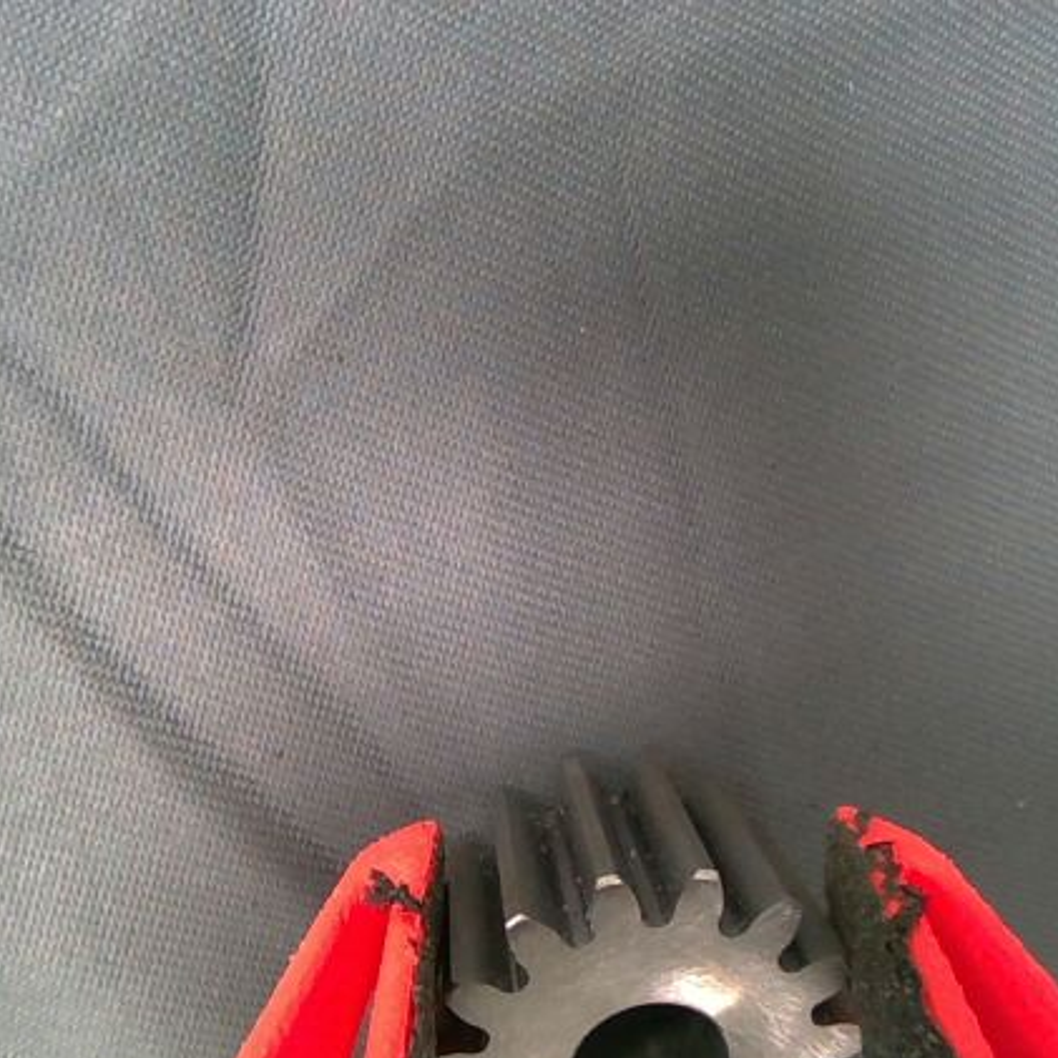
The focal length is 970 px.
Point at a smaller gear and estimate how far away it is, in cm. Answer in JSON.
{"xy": [634, 1019], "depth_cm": 8.8}
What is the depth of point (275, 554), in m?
0.099
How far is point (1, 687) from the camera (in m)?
0.097
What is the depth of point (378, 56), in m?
0.089
